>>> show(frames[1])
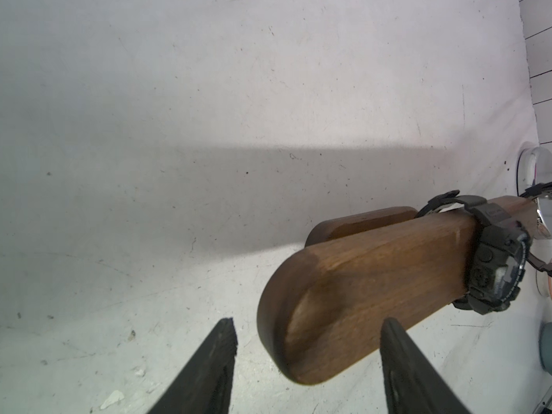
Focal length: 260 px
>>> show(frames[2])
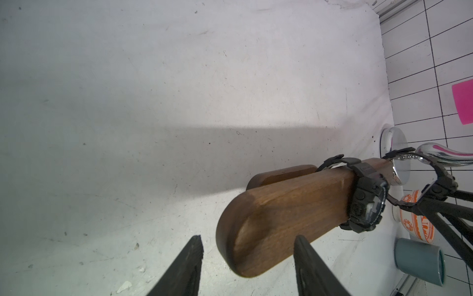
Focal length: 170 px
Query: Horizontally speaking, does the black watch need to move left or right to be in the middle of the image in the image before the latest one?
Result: Left.
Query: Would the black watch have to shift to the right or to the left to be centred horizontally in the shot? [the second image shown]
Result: Left.
